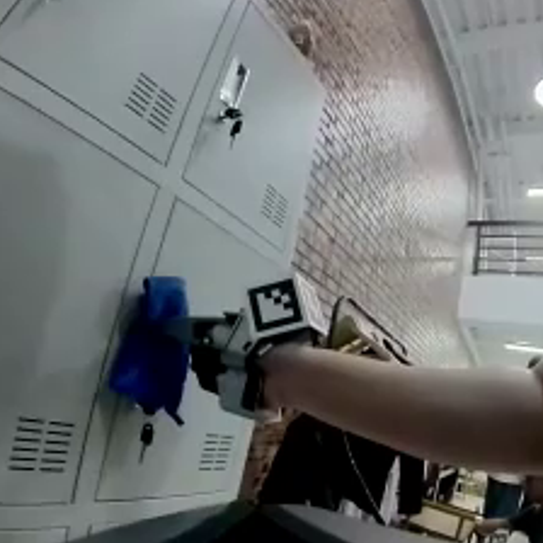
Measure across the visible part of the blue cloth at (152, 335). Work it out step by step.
True size: about 16.7 cm
Edges: (145, 409), (158, 277)
Size in the image = sqrt((158 - 145)^2 + (409 - 277)^2) = 133 px
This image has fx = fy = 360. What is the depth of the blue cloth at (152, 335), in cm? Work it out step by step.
Depth = focal length * true size / size in the image = 360 * 16.7 / 133 = 45.2 cm
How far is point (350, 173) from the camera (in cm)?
192.4
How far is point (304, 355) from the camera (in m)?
0.380
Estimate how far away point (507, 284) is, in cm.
474.3
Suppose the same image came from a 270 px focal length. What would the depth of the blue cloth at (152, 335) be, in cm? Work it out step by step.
Depth = focal length * true size / size in the image = 270 * 16.7 / 133 = 33.9 cm
